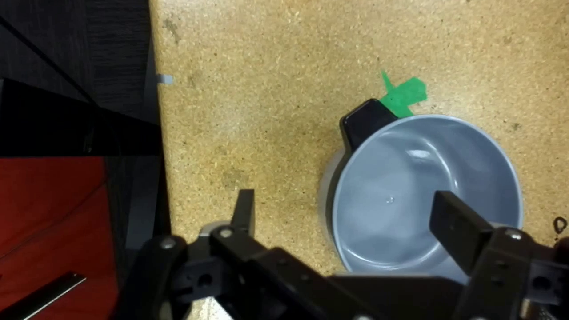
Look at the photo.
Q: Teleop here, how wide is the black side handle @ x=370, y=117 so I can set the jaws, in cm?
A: 2.3 centimeters
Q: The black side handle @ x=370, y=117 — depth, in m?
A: Somewhere near 0.248 meters.
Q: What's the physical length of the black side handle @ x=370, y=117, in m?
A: Looks like 0.040 meters.
